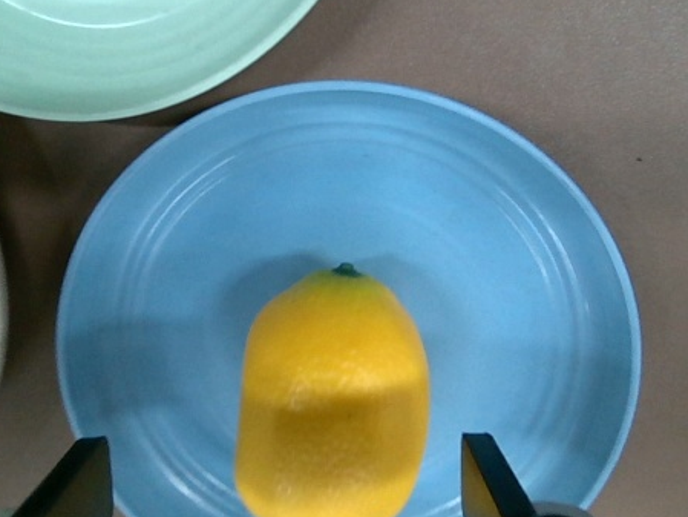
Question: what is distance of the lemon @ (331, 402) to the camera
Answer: 16.5 centimeters.

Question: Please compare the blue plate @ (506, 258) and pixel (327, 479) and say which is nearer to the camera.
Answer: Pixel (327, 479).

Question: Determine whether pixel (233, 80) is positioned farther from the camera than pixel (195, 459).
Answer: No.

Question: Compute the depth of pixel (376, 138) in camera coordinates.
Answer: 19.1 centimeters.

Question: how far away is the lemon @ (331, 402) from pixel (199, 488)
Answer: 10.3 centimeters.

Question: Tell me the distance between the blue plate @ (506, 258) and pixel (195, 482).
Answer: 14.7 centimeters.

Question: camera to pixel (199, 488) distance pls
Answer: 23.6 centimeters.

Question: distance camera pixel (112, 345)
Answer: 21.2 centimeters.

